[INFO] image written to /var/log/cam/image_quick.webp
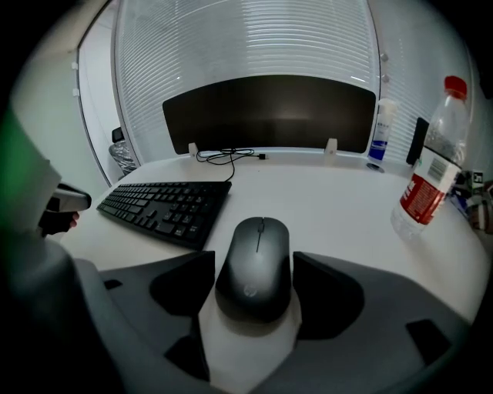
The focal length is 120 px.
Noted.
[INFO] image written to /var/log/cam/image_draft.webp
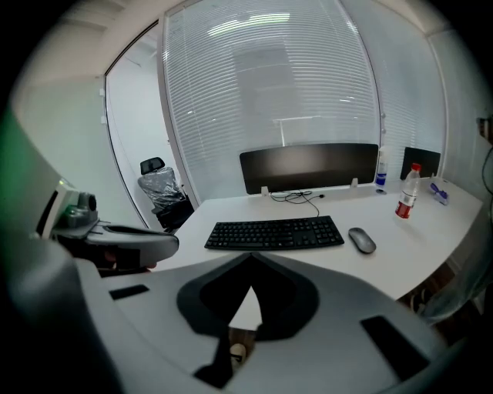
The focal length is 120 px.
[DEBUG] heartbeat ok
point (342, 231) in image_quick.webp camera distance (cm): 12.6
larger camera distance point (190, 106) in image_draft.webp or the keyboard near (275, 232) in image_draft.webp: point (190, 106) in image_draft.webp
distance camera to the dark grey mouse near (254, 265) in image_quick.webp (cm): 8.2
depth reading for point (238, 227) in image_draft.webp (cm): 41.7
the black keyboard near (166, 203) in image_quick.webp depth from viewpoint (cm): 17.8
